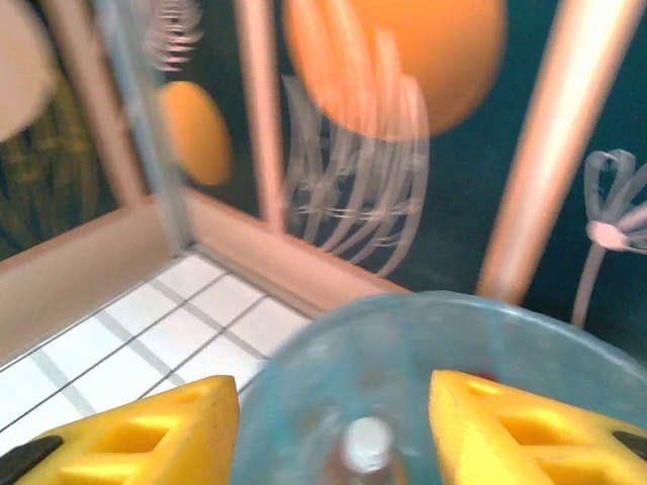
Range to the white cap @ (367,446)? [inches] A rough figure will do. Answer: 11 in
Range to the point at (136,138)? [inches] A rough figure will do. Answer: 27 in
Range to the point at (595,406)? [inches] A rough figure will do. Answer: 10 in
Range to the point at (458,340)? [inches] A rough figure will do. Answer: 11 in
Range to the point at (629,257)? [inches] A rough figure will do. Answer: 14 in
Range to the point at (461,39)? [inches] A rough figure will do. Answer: 14 in
